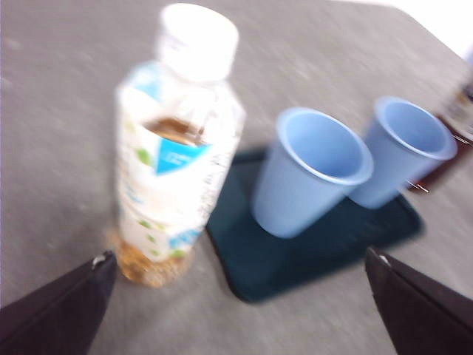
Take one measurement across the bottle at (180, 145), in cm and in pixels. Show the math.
True size ≈ 6.2 cm
Edges: (117, 145), (236, 145)
Size in pixels = 236 - 117 = 119 px
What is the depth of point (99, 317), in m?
0.11
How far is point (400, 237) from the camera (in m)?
0.38
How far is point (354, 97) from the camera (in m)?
0.56
